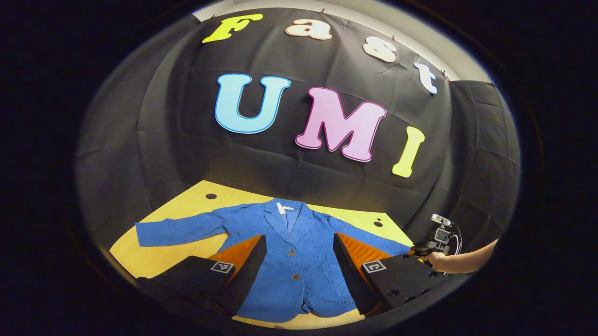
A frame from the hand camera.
farther from camera (the spot at 295,97 vs the spot at 240,142)	The spot at 240,142
viewer distance to the spot at 269,86	44.7 centimetres
depth to the spot at 390,117	48.7 centimetres
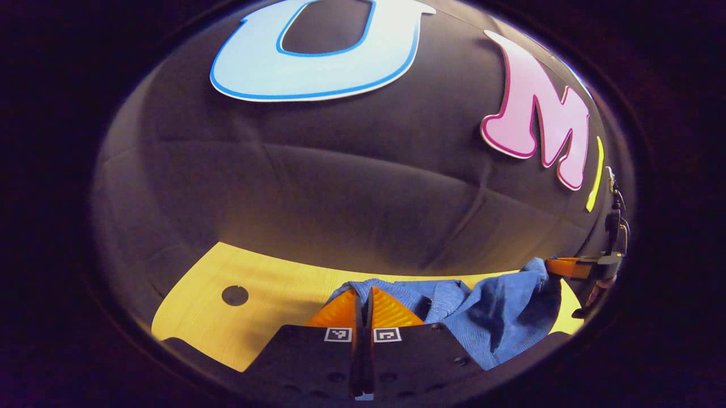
farther from camera (the spot at 384,317 vs the spot at 299,330)	The spot at 384,317
viewer distance to the spot at 389,315	8.2 centimetres
depth to the spot at 406,73	10.5 centimetres
